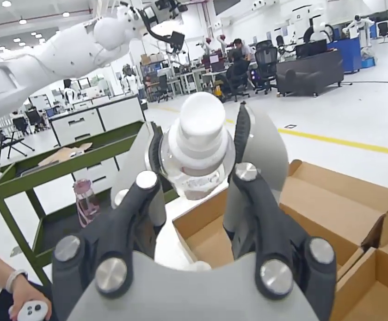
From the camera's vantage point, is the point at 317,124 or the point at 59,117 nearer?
the point at 59,117

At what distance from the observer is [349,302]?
335 mm

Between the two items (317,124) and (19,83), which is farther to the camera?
(317,124)

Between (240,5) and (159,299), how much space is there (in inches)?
299.13

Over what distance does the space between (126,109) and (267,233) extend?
1904 mm

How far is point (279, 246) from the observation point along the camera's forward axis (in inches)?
2.71

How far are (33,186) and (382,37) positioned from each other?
7.33 metres

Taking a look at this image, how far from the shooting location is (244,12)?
19.322ft

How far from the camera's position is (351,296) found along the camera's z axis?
1.094 ft

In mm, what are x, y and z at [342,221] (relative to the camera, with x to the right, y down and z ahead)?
(284, 120, 426)

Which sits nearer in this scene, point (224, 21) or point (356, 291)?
point (356, 291)

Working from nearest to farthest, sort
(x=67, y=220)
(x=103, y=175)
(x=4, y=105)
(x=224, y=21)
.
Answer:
(x=4, y=105)
(x=67, y=220)
(x=103, y=175)
(x=224, y=21)

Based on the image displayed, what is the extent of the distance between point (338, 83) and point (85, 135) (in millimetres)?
3798

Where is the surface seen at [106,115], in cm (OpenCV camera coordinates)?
(-71.6, -35.8, 177.5)

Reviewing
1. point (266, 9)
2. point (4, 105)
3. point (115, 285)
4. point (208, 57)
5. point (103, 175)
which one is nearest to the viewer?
point (115, 285)

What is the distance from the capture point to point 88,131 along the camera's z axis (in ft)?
5.77

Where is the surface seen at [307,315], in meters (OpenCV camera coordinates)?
(0.027, 0.037, 0.056)

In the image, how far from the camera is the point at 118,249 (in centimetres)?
6.9

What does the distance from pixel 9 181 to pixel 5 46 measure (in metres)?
8.43

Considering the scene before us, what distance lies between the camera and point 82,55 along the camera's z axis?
0.52 meters

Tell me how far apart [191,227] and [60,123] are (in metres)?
1.55

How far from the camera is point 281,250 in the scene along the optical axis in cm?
6.8

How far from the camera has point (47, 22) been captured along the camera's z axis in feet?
21.06
